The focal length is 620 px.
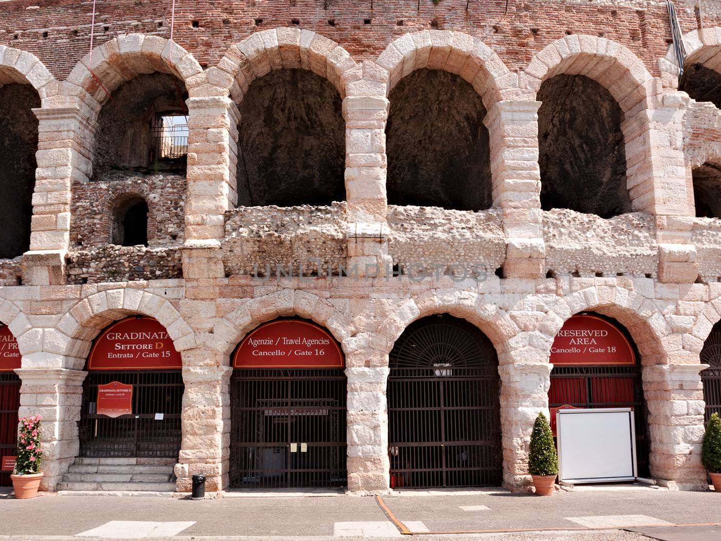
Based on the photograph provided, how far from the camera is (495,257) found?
37.0 feet

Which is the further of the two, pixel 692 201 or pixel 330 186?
pixel 330 186

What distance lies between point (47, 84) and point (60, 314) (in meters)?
4.50

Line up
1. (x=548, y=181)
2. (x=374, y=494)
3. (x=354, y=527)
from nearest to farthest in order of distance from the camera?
1. (x=354, y=527)
2. (x=374, y=494)
3. (x=548, y=181)

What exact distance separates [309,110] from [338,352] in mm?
6315

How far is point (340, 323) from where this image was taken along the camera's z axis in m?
11.0

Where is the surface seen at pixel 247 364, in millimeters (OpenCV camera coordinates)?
(-2104, 1746, 11491)

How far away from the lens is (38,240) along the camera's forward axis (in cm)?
1161

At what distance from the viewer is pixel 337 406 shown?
37.8 feet

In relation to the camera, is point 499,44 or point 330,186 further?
point 330,186

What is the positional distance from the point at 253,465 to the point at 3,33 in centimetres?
991

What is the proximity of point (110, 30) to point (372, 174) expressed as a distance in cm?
598

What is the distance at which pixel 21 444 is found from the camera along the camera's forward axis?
1070cm

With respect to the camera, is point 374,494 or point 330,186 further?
point 330,186

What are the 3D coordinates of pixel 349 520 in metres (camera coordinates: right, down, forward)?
(-0.15, 3.49, 8.59)

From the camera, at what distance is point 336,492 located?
10780 mm

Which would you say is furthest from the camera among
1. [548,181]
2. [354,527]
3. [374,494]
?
[548,181]

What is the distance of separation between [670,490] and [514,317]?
4.10 m

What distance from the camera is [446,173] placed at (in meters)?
15.4

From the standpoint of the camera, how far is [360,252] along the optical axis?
36.2 ft

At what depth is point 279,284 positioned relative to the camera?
1115 centimetres

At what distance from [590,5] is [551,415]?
8174 mm

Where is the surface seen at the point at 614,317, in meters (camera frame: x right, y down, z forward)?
(4.99, 0.92, 12.03)
